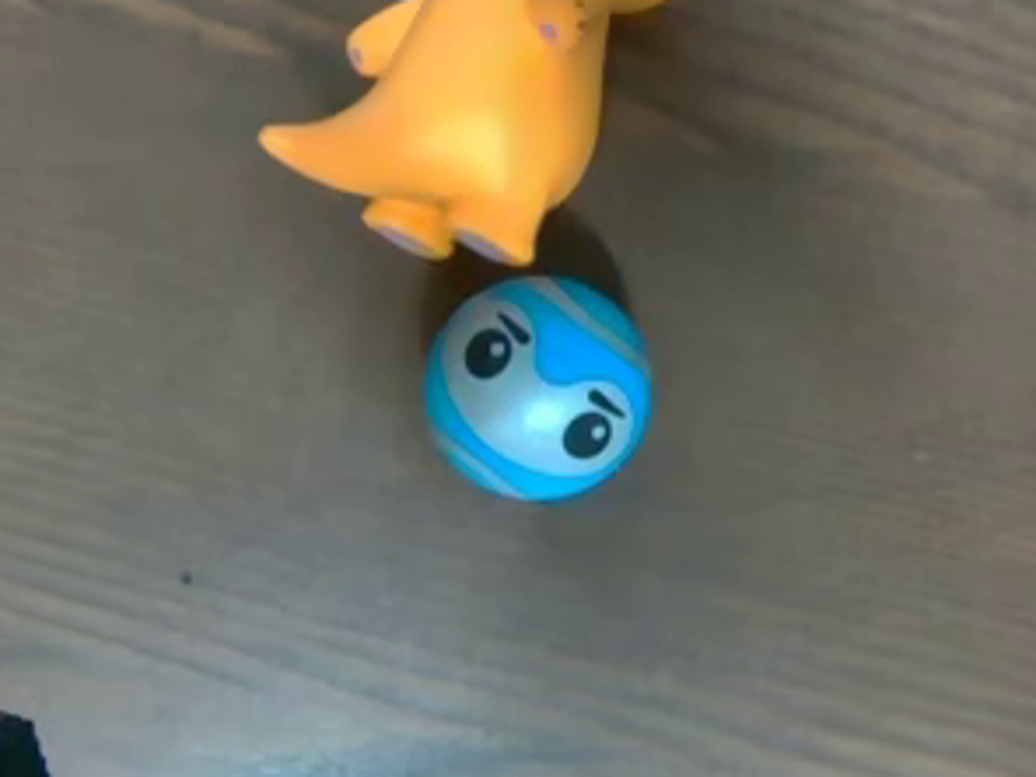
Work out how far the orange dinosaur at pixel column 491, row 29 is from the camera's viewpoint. 28.4 cm
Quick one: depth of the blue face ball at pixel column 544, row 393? 27.1 cm
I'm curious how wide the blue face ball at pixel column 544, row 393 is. 5.6 cm
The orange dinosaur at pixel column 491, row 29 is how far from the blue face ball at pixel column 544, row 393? 9.3 cm
